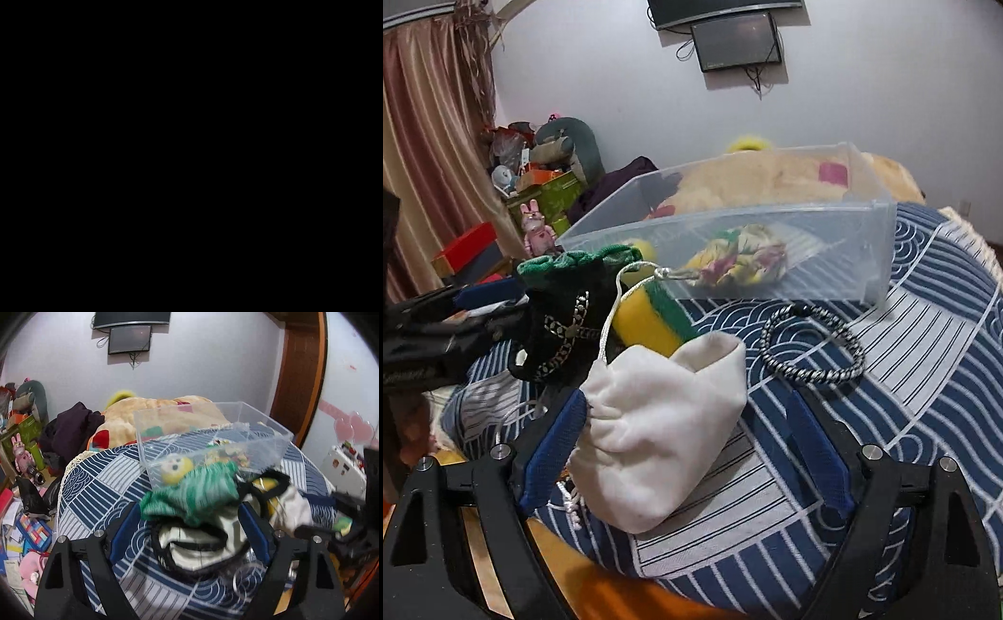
### What's the range from the camera to the beige blanket at column 146, row 416? Measure in cm. Number only.
26.4

### What's the range from the camera to the blue patterned cloth at column 99, row 487? Measure in cm. Number only.
20.7

### What's the range from the camera to the spot at pixel column 280, row 418? Measure in cm. Number only.
189.1

### What's the range from the camera to the spot at pixel column 120, row 567? Measure in cm. Number only.
12.3

### What's the range from the camera to the spot at pixel column 163, row 475? Measure in cm. Number only.
16.6

### What's the range from the camera to the spot at pixel column 127, row 375? Measure in cm. Number only.
113.4

### From the camera's point of view, is the spot at pixel column 172, row 395 or the spot at pixel column 269, row 460 farther away?
spot at pixel column 172, row 395

